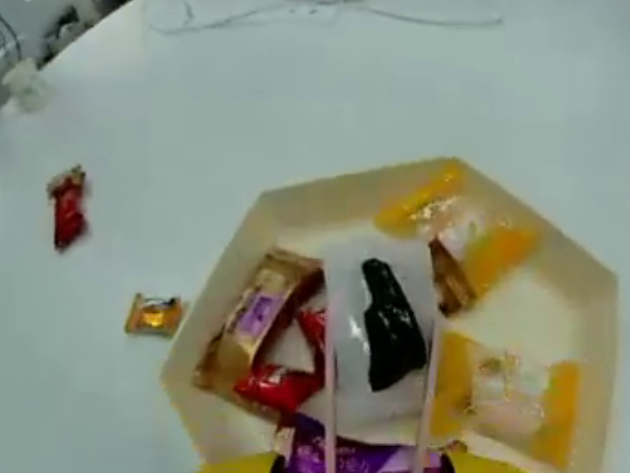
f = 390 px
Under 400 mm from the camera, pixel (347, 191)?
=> yes
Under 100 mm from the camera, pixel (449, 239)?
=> no
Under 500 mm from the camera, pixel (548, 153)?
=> yes
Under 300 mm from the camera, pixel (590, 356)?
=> yes
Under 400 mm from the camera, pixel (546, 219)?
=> yes
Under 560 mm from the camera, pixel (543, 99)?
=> yes
